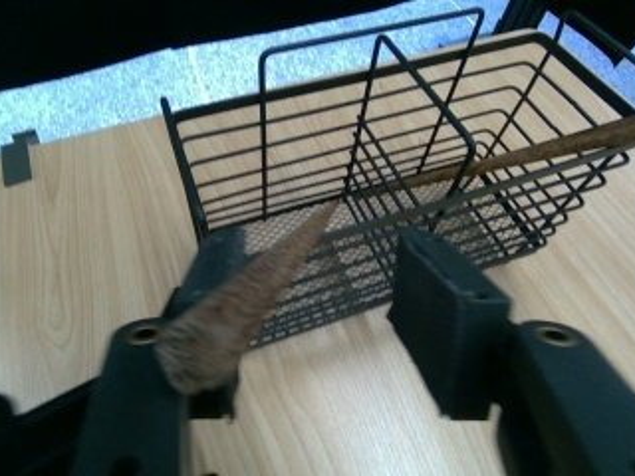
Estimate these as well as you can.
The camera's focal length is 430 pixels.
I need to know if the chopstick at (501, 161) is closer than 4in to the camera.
No.
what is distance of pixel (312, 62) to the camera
1410mm.
